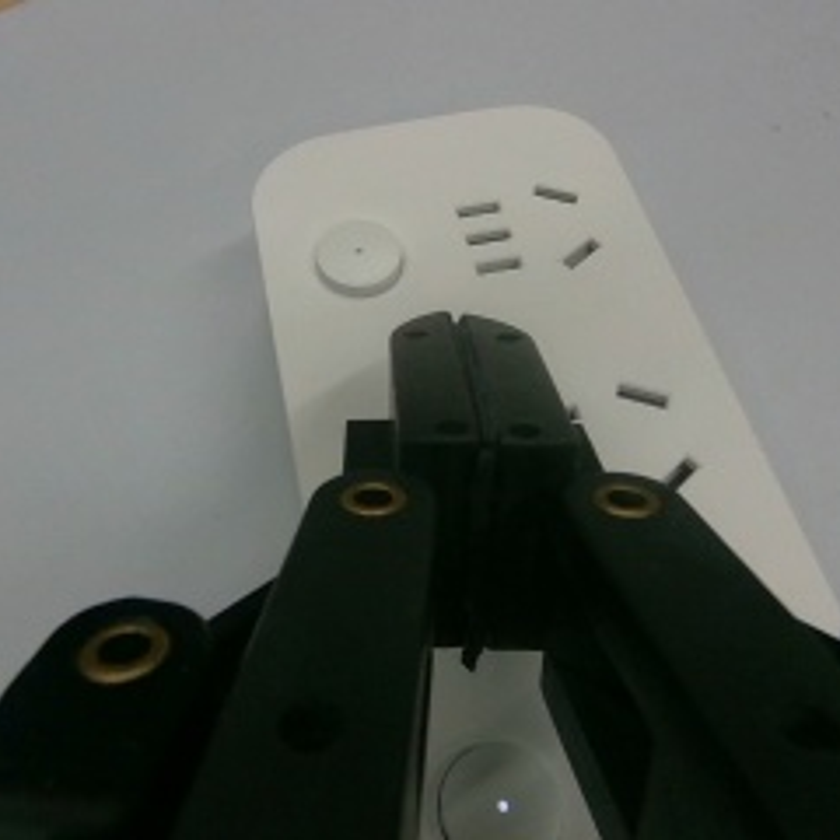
The round button at [358, 253] — how wide is it in reality, in cm? Answer: 1.5 cm.
